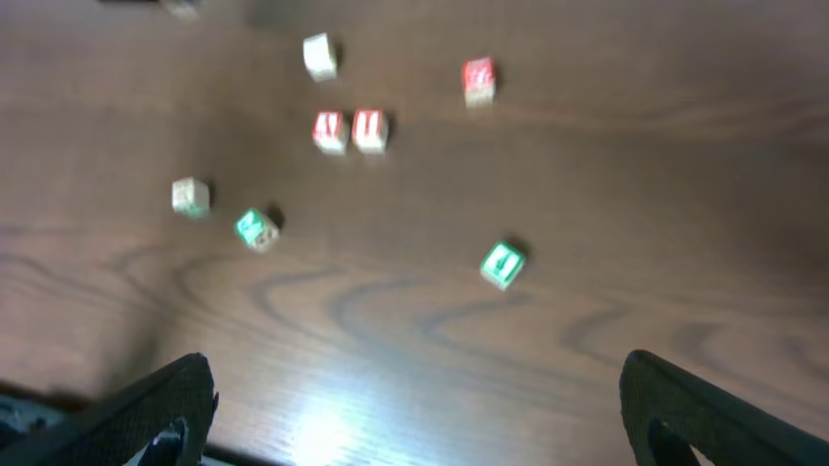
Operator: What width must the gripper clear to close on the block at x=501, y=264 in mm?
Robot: 30 mm.
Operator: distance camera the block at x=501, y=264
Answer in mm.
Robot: 384 mm.
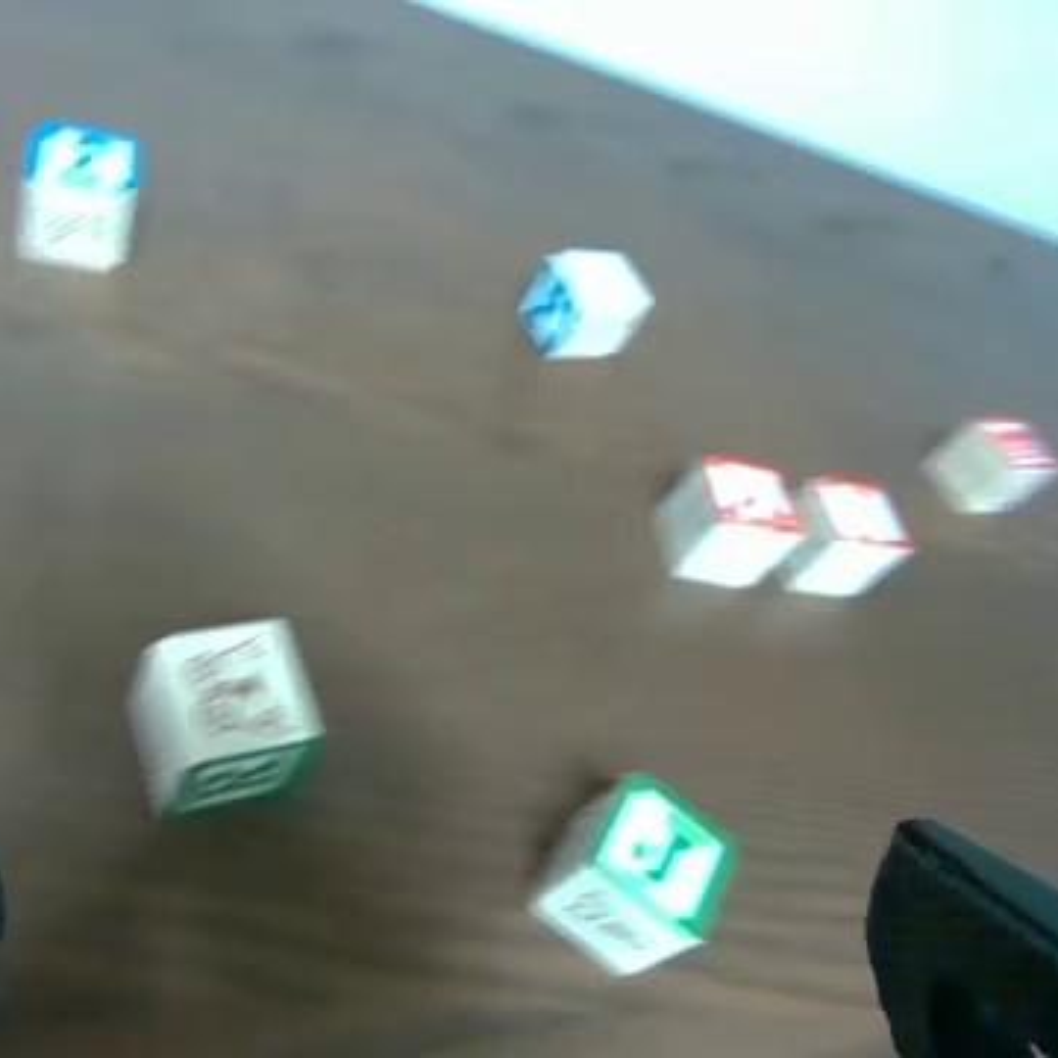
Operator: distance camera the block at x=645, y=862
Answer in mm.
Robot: 215 mm.
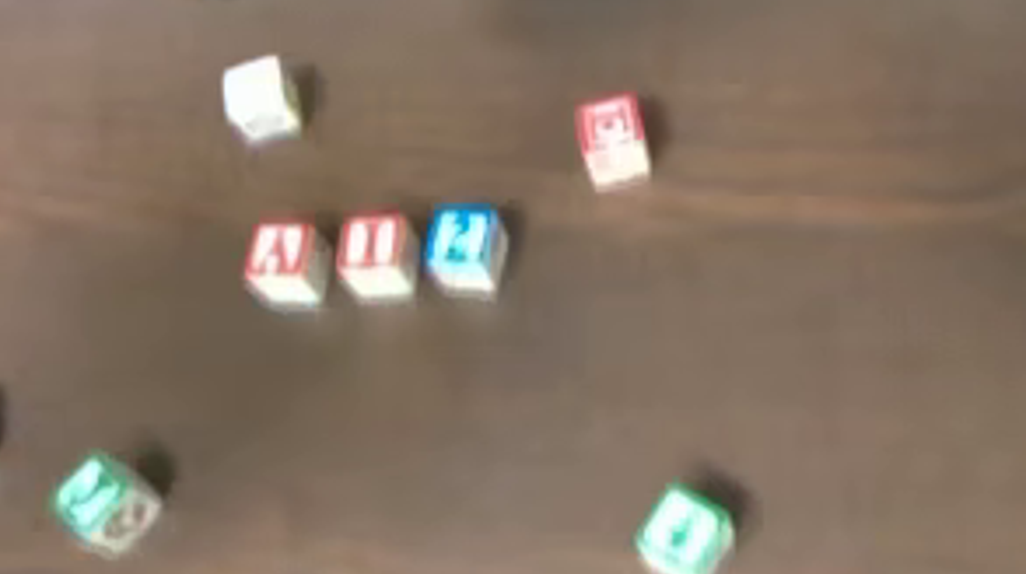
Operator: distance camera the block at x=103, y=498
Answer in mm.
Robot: 511 mm.
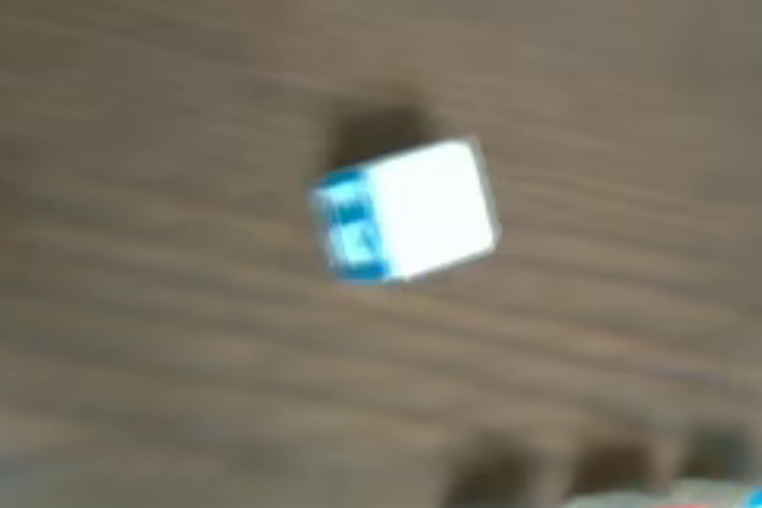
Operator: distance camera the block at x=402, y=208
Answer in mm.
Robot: 260 mm.
